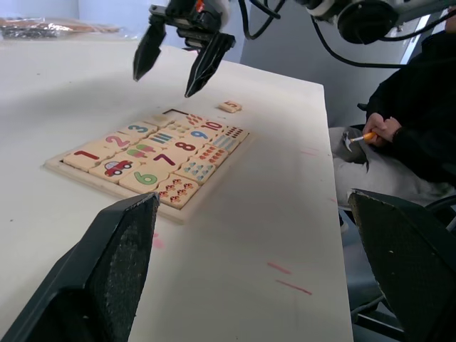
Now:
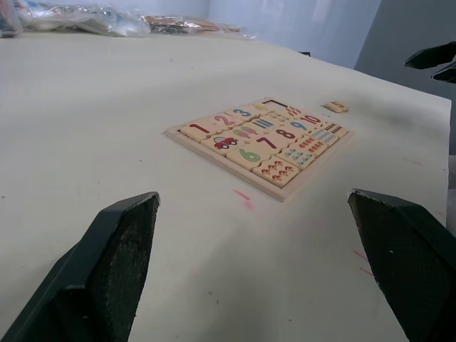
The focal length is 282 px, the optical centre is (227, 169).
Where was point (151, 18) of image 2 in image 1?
[2, 20]
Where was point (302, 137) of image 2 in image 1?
[203, 147]
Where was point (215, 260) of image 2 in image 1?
hidden
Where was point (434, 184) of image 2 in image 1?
[323, 171]
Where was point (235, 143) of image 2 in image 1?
[129, 166]
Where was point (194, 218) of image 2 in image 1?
hidden
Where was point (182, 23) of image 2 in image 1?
[46, 26]
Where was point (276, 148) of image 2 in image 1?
[175, 164]
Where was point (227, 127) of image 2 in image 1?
[121, 149]
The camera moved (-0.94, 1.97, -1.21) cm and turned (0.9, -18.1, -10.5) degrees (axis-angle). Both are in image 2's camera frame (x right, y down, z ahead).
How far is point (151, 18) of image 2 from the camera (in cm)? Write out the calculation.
In image 1: (2, 20)
Lens distortion: small
Corrected for the turn = (2, 20) rotated by (-0.9, 18.1, 10.5) degrees = (146, 23)
Parallax in x = 146 - 151 = -5 px, too small to triangulate
Estimated depth ~ 68.9 cm
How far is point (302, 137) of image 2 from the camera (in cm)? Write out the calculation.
In image 1: (203, 147)
Lens distortion: small
Corrected for the turn = (203, 147) rotated by (-0.9, 18.1, 10.5) degrees = (297, 155)
Parallax in y = 155 - 137 = 18 px
Pixels from centre = 155 - 169 = -14 px
Depth = (focal length * move down - pixels from centre * move ahead) / parallax = (282 * 1.97 - (-14) * (-1.21)) / 18 = (555.54 - 16.94) / 18 = 538.6 / 18 = 29.9 cm
